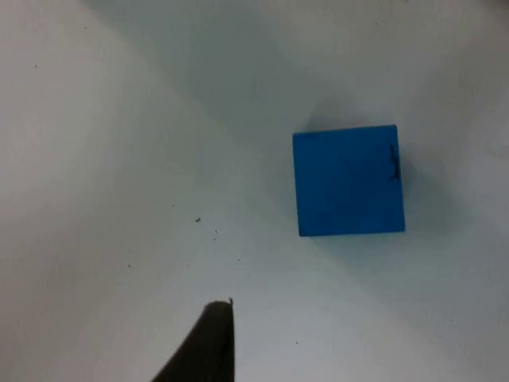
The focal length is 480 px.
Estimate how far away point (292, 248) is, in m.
0.276
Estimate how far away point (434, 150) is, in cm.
26.8
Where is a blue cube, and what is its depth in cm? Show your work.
Location: (348, 189)
Opposite edges: (296, 185), (400, 178)
Size in pixels = sqrt((400 - 296)^2 + (185 - 178)^2) = 104 px
Real size: about 4.7 cm
Distance from the camera = focal length * real size / size in pixels = 480 * 4.7 / 104 = 21.7 cm
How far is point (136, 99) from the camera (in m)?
0.295
